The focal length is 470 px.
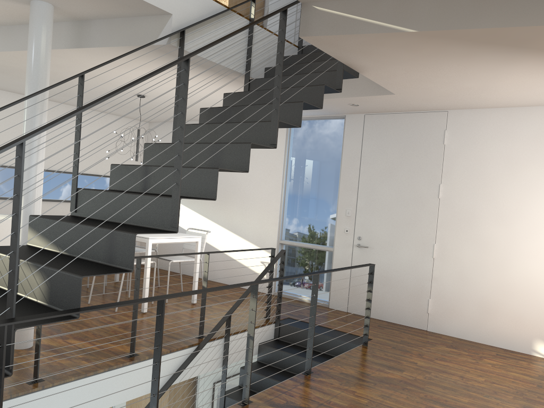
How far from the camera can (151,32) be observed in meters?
3.31

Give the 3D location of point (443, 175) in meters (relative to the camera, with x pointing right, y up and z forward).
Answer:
(1.69, 0.40, 4.64)

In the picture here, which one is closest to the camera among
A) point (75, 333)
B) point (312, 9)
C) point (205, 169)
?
point (205, 169)

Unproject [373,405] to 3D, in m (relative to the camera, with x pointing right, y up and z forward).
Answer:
(0.61, -1.14, 2.84)

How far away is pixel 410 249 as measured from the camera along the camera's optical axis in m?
4.82

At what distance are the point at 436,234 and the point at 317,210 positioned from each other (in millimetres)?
1431

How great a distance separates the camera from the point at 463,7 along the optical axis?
8.42 ft

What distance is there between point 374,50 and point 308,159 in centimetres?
264

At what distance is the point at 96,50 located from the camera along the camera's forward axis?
11.7ft

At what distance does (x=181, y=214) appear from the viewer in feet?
22.4

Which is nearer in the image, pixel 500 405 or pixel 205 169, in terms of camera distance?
pixel 205 169

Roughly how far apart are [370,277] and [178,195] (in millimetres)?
2282

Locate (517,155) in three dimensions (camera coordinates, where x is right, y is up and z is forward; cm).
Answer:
(222, 55, 426)

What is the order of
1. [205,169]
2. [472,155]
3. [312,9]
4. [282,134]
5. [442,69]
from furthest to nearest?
1. [282,134]
2. [472,155]
3. [442,69]
4. [312,9]
5. [205,169]

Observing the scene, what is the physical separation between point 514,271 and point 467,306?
1.78ft

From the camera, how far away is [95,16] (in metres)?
3.42

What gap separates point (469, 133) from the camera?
4.50 meters

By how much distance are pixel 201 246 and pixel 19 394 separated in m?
2.83

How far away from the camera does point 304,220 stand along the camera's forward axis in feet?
18.6

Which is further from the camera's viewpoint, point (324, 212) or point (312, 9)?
point (324, 212)

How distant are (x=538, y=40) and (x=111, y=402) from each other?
343cm

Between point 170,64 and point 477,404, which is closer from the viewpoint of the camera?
point 170,64

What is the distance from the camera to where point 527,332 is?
165 inches
